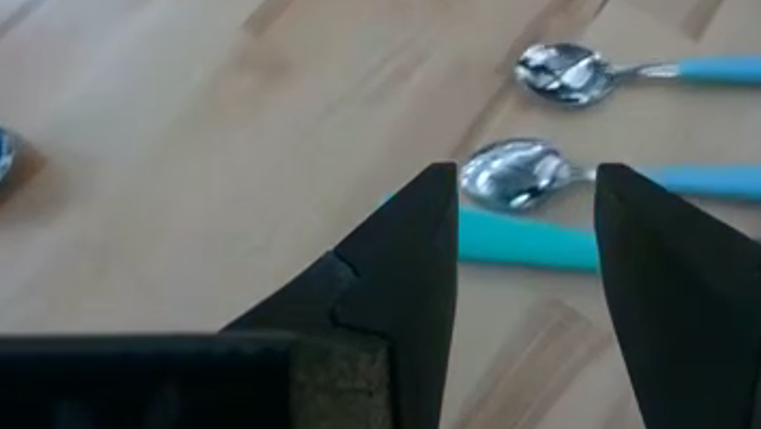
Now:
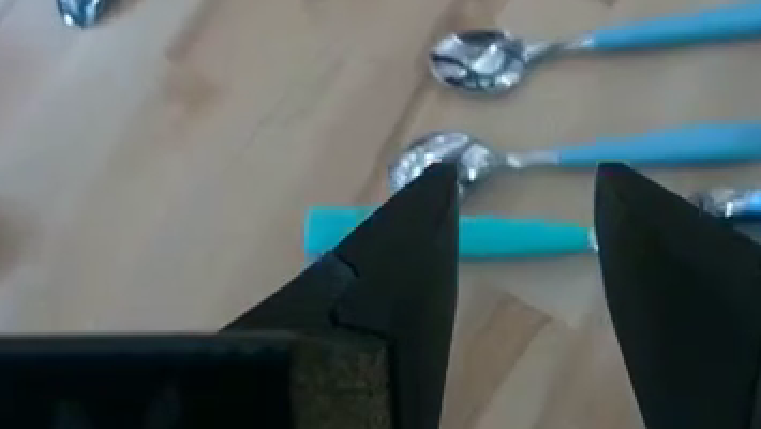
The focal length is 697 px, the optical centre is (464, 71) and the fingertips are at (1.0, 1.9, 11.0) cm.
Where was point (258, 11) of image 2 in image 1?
out of view
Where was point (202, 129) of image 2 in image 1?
[274, 103]
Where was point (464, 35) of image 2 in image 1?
[554, 47]
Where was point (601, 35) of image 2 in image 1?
[686, 65]
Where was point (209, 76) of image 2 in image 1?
[285, 52]
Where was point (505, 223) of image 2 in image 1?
[573, 236]
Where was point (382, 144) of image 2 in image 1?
[456, 142]
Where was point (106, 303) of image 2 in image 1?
[153, 263]
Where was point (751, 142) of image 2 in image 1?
out of view
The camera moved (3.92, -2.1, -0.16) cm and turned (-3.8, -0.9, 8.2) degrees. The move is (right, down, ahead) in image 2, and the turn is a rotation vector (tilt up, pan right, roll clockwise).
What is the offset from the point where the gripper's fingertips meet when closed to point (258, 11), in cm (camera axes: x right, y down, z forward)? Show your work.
Same point in image 1: out of view, so can't triangulate
Estimated depth ~ 32.5 cm
Right of the camera = (x - centre x) * depth / focal length = (258 - 464) * 32.5 / 697 = -9.6 cm
Down from the camera = (y - centre y) * depth / focal length = (11 - 71) * 32.5 / 697 = -2.8 cm
Offset = (right, down, depth) - fingertips = (-9.6, -2.8, 32.5) - (1.0, 1.9, 11.0) = (-10.6, -4.7, 21.5) cm
Between the fingers? no
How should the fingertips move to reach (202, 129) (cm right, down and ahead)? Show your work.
Same point in image 1: (274, 103)
Lens distortion: small
With the camera's turn undone = (274, 103) rotated by (3.8, 0.9, -8.2) degrees = (289, 83)
Disparity in x = 289 - 202 = 87 px
Pixels from centre = 289 - 464 = -175 px
Depth = (focal length * move right - pixels from centre * move ahead) / disparity = (697 * 3.92 - (-175) * (-0.16)) / 87 = (2732.24 - 28) / 87 = 2704.24 / 87 = 31.1 cm
Right of the camera = (x - centre x) * depth / focal length = (202 - 464) * 31.1 / 697 = -11.7 cm
Down from the camera = (y - centre y) * depth / focal length = (129 - 71) * 31.1 / 697 = 2.6 cm
Offset = (right, down, depth) - fingertips = (-11.7, 2.6, 31.1) - (1.0, 1.9, 11.0) = (-12.7, 0.7, 20.1) cm
Between the fingers? no
